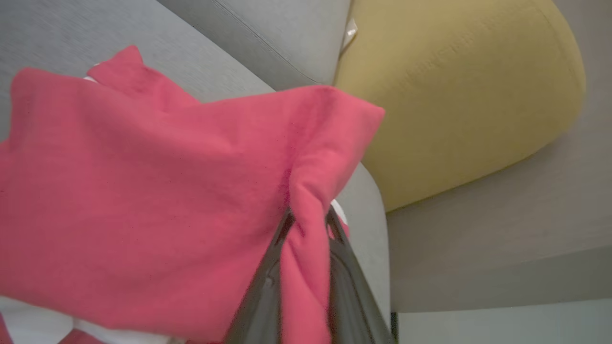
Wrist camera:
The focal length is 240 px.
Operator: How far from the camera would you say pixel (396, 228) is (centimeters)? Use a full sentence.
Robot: Pixel (396, 228) sits 60 cm from the camera.
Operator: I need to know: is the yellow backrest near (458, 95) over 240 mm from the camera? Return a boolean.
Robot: True
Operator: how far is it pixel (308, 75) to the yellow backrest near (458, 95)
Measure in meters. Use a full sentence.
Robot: The straight-line distance between pixel (308, 75) and the yellow backrest near (458, 95) is 0.28 m.
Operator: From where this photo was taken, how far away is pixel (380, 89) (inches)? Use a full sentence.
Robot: Pixel (380, 89) has a depth from the camera of 16 in.
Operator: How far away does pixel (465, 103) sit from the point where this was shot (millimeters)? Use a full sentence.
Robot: In this image, the depth of pixel (465, 103) is roughly 366 mm.
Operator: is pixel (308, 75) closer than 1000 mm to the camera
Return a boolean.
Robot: True
